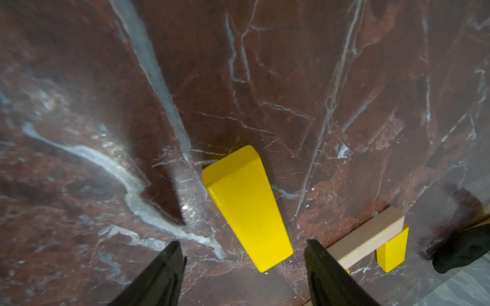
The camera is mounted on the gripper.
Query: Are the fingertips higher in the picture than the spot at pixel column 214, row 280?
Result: yes
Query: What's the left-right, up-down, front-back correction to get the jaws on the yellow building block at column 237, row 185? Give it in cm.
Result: left: 0.3; up: 3.6; forward: 0.7
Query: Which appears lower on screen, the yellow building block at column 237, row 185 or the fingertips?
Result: the fingertips
